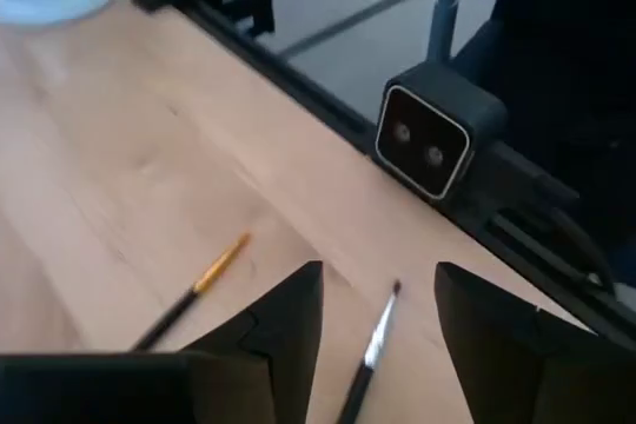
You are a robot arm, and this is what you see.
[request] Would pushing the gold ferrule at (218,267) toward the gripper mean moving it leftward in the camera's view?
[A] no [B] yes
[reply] [A]
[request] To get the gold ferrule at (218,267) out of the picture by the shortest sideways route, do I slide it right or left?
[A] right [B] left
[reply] [B]
